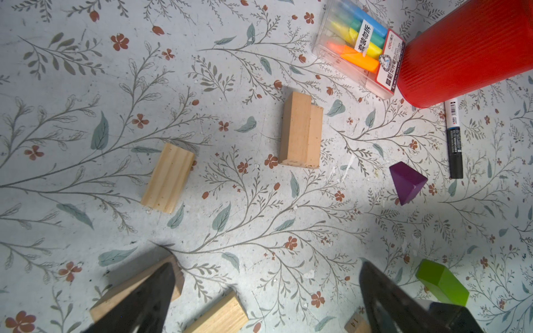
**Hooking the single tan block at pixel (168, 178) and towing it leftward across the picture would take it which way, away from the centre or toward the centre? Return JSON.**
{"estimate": "away from the centre"}

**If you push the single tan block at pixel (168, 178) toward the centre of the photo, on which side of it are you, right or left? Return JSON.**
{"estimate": "left"}

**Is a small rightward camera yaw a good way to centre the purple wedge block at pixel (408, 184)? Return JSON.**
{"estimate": "yes"}

